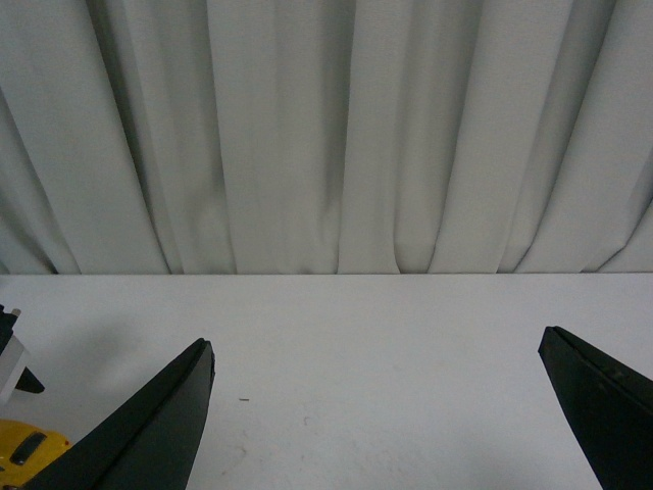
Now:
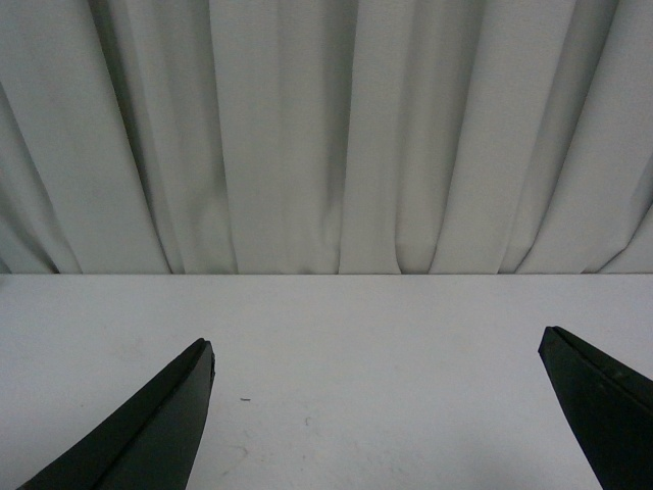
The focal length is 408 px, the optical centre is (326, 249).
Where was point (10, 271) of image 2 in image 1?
[9, 271]
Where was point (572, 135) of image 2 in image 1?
[571, 134]
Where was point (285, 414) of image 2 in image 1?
[284, 414]
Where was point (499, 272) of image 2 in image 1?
[498, 271]
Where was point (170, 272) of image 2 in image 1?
[169, 272]
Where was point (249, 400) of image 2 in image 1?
[248, 400]
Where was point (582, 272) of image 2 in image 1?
[581, 271]
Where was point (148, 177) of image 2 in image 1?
[147, 177]
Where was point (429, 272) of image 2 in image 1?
[428, 271]
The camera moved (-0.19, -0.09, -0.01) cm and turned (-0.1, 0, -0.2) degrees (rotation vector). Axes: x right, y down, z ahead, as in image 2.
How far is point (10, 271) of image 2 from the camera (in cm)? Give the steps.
In image 1: (9, 271)
Lens distortion: small
With the camera's turn undone = (9, 271) rotated by (0.1, 0, 0.2) degrees = (9, 269)
Shift in y = 269 − 271 = -2 px, too small to triangulate
Estimated depth ≈ 59.4 cm
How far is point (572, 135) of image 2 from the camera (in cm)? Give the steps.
In image 1: (571, 134)
Lens distortion: small
With the camera's turn undone = (571, 134) rotated by (0.1, 0, 0.2) degrees = (572, 134)
Shift in y = 134 − 135 = -1 px, too small to triangulate
Estimated depth ≈ 46.1 cm
